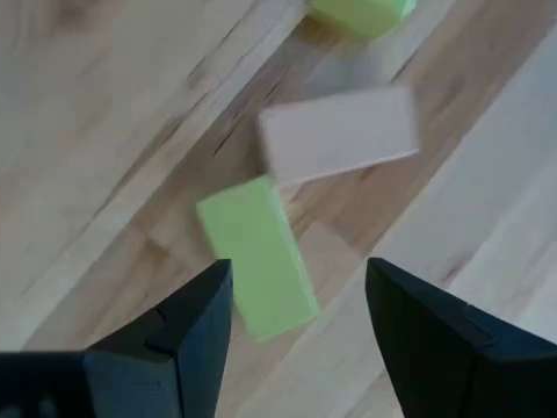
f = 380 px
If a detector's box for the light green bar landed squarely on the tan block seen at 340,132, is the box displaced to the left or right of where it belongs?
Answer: Right
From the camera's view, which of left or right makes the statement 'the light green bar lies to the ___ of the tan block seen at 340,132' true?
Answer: Left
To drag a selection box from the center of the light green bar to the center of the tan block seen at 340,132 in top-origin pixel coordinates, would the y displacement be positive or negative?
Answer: Negative
